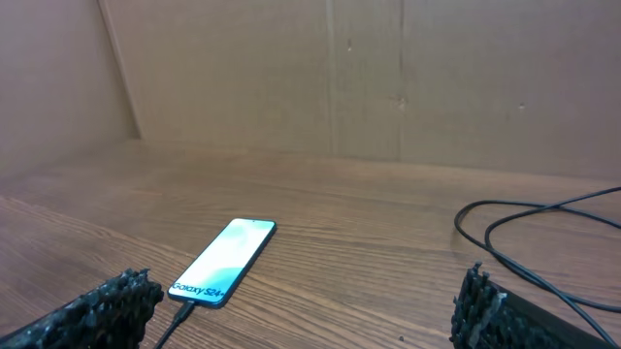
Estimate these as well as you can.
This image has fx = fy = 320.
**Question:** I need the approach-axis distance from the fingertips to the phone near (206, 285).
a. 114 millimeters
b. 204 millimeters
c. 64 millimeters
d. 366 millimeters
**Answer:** b

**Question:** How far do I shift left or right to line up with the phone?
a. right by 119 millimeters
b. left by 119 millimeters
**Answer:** b

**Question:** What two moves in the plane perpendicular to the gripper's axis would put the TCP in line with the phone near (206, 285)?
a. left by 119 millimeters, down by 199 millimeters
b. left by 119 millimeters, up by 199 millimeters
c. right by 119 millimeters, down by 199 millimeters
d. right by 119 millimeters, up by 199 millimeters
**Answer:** a

